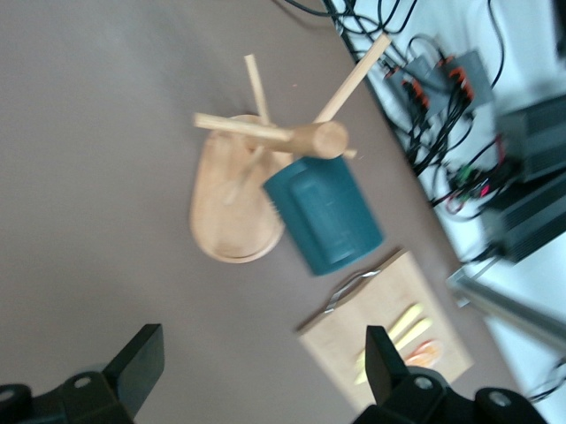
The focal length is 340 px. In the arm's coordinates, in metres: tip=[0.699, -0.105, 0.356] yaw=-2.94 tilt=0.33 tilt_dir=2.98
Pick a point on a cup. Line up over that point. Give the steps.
Cup: pixel (323, 215)
Going straight down, the gripper lands at: (204, 213)
Gap right in the image: about 0.073 m
Gap up in the image: about 0.039 m
Image right, in the arm's axes = (cos(yaw), sin(yaw)) = (cos(-2.94), sin(-2.94)) = (-0.980, -0.200)
Image up, in the arm's axes = (-sin(yaw), cos(yaw)) = (0.200, -0.980)
Move = gap right * image right + gap up * image up = 0.073 * (-0.980, -0.200) + 0.039 * (0.200, -0.980) = (-0.064, -0.053) m
Goal = tip + move = (0.699, -0.105) + (-0.064, -0.053) = (0.635, -0.158) m
Distance to move = sqrt((-0.064)^2 + (-0.053)^2) = 0.083 m
Lined up already (within 0.02 m)? 0.083 >= 0.02, so no
